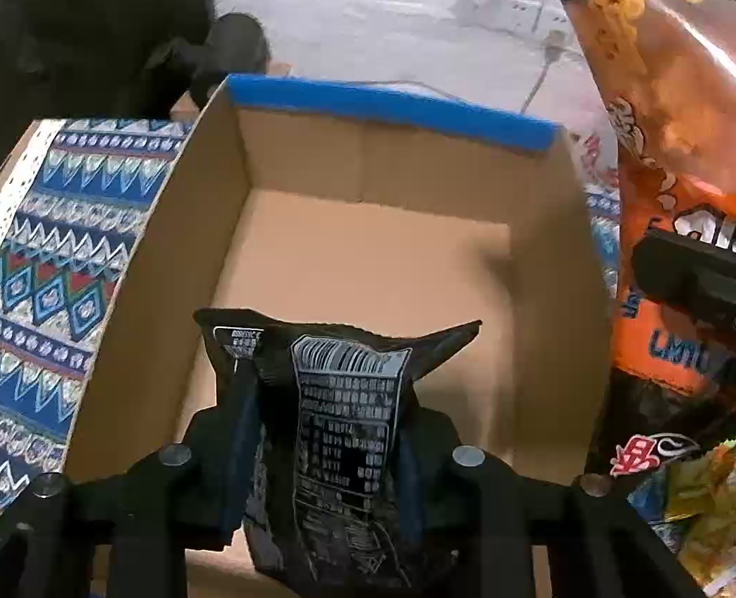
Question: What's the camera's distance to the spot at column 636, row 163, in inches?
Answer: 4.2 inches

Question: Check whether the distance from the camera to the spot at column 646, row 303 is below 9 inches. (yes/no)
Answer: yes

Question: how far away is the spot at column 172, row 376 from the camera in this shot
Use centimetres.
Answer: 23.3 centimetres

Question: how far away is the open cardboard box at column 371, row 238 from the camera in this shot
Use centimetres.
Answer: 32.4 centimetres

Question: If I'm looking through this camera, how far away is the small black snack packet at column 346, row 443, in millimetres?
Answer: 97 millimetres

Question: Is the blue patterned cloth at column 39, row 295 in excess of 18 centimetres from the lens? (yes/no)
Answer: yes

